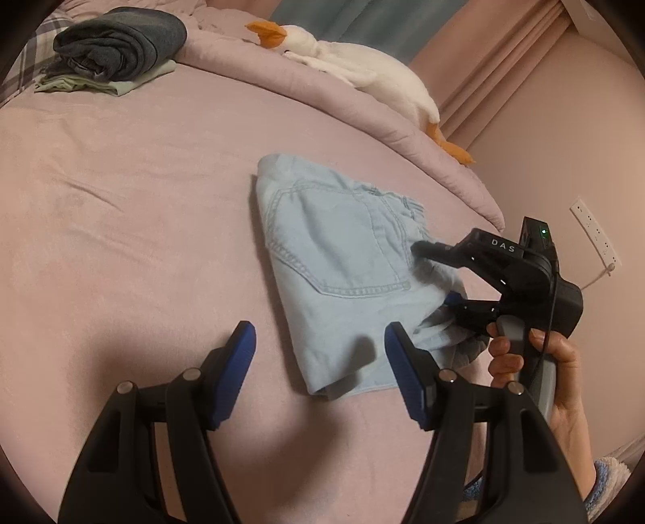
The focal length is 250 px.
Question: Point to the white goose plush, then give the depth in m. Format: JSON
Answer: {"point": [354, 69], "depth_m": 0.541}

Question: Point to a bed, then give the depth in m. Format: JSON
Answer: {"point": [121, 194], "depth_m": 0.136}

